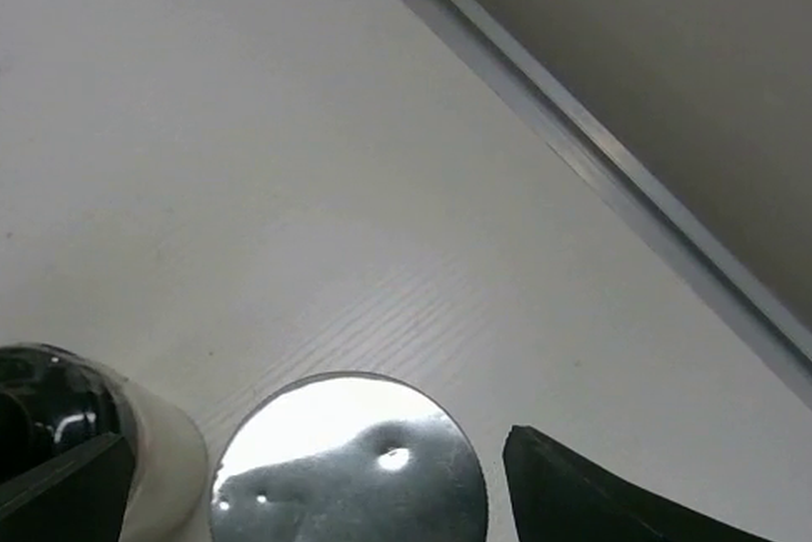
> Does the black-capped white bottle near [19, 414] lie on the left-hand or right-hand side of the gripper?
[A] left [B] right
A
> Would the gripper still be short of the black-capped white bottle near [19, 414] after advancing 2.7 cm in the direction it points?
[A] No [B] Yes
A
